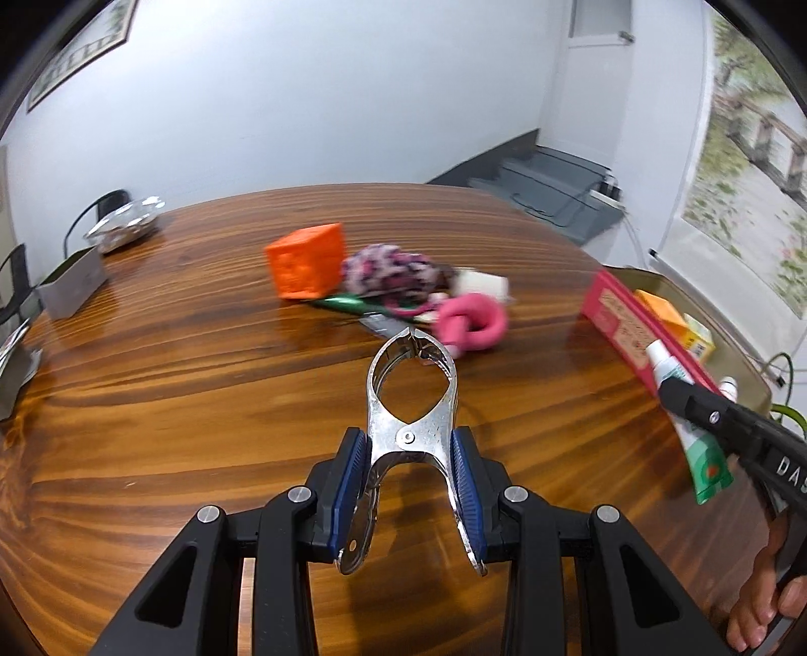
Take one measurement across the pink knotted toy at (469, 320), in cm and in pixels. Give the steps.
True span ≈ 4.3 cm
Edge pixels: (462, 295), (478, 349)
Apparent span = √((478 − 462)² + (349 − 295)²) = 56 px
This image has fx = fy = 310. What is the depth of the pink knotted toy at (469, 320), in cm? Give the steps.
Depth = focal length × true span ÷ apparent span = 310 × 4.3 ÷ 56 = 23.8 cm
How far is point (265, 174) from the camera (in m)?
1.43
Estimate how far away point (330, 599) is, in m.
0.10
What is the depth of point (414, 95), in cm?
131.3
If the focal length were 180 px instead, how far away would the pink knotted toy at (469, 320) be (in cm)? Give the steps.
Depth = focal length × true span ÷ apparent span = 180 × 4.3 ÷ 56 = 13.8 cm
